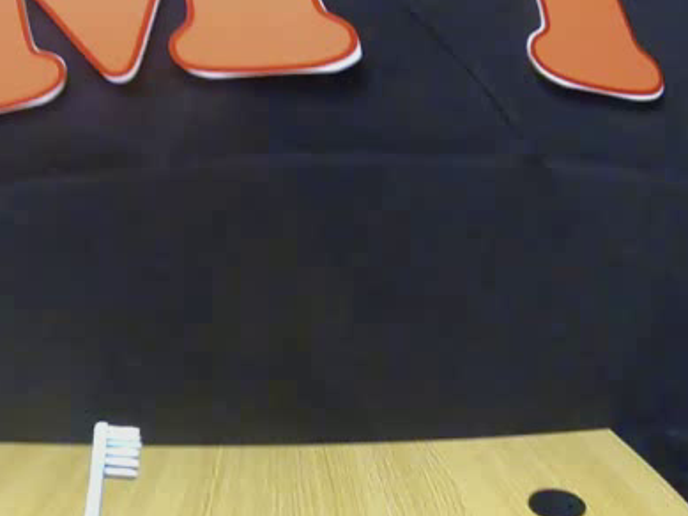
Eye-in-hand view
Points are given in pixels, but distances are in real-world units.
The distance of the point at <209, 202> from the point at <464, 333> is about 261 mm.
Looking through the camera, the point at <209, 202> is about 473 mm away.
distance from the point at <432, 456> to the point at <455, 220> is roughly 236 mm
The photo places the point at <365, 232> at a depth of 489 mm.
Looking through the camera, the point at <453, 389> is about 527 mm away.
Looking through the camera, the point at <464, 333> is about 516 mm away.
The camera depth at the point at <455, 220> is 492 mm.
